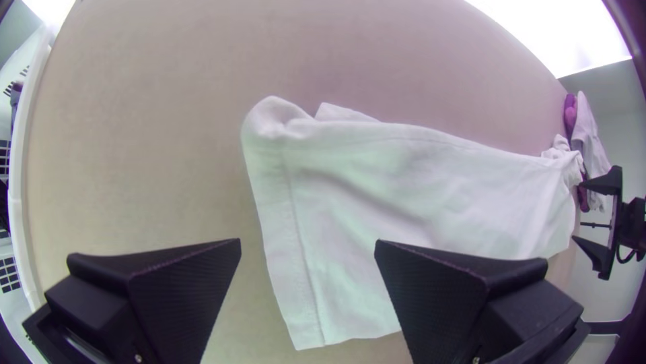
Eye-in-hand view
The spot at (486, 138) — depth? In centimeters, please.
It's 19.0 cm away.
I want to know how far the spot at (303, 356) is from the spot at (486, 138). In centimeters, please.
I'd say 27.6 cm.
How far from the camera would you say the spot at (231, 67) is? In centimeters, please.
Around 14.4 cm.
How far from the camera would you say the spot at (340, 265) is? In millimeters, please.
156 mm, roughly.
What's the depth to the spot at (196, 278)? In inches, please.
2.7 in or so.
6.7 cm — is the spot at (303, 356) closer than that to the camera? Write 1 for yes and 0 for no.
0
